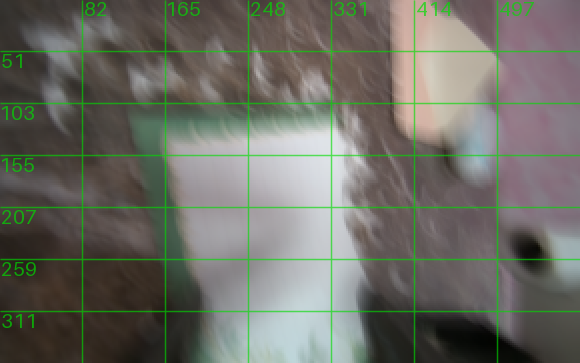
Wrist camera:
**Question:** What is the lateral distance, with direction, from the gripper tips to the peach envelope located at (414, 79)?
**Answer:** right: 6.0 inches

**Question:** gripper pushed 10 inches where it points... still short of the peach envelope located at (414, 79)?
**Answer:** nope

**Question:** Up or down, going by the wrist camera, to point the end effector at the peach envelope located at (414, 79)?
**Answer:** up

